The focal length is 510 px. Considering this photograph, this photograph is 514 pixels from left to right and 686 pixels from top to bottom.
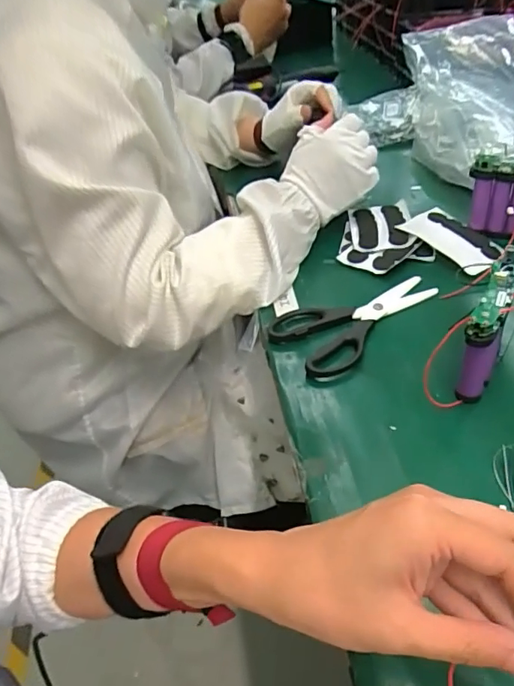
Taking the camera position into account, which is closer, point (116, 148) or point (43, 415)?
point (116, 148)

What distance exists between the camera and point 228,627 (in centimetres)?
104.9

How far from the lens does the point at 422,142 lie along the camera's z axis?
2.762ft

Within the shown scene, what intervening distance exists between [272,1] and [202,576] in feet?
4.111

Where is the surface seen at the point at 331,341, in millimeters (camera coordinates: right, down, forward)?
(78, 2, 519)

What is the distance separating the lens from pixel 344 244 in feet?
2.226

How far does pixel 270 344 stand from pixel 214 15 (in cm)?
127.2

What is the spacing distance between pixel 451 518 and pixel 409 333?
0.332 metres

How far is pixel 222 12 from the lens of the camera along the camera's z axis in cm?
150.3

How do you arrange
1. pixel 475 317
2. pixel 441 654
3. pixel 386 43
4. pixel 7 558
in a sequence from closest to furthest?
pixel 441 654
pixel 7 558
pixel 475 317
pixel 386 43

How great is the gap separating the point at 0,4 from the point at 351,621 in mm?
572

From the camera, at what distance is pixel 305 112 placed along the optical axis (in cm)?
75.3

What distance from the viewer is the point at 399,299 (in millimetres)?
561

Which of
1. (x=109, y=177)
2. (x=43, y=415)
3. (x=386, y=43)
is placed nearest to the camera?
(x=109, y=177)

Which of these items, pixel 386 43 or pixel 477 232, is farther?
pixel 386 43

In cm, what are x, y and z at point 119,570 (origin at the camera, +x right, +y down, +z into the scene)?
(-8.1, 13.6, 29.8)

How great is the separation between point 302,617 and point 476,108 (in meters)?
0.688

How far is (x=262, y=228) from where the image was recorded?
605 millimetres

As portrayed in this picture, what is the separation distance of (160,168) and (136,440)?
35.1 cm

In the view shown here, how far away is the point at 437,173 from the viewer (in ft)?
2.528

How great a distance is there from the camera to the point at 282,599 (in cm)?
22.1

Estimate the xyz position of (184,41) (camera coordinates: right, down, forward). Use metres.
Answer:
(-0.178, -0.805, 1.595)
